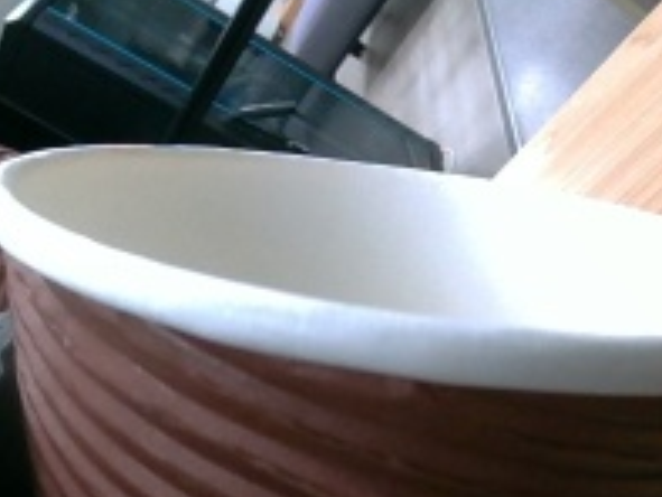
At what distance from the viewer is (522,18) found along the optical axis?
222.9cm

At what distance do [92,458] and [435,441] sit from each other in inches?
1.10

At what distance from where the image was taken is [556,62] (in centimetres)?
190.5

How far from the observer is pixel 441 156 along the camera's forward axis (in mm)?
2241

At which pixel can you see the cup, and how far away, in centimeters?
(398, 455), 4.8 centimeters

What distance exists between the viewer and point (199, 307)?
0.05 metres

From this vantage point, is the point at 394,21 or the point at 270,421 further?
the point at 394,21

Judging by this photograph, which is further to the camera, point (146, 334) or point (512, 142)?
point (512, 142)

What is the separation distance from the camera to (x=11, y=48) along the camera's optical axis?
4.845ft

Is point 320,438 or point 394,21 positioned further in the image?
point 394,21

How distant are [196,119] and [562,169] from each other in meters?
0.86

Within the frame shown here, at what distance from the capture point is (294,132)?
1.75 metres

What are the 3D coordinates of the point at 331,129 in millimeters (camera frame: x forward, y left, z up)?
(1899, 2, 302)

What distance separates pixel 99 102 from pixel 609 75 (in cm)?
129.7

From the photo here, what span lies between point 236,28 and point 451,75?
5.128 ft

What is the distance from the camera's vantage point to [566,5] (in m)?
2.02

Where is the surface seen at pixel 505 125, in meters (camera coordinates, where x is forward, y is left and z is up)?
(1.983, -0.460, 0.321)

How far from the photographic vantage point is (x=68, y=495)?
0.199 ft
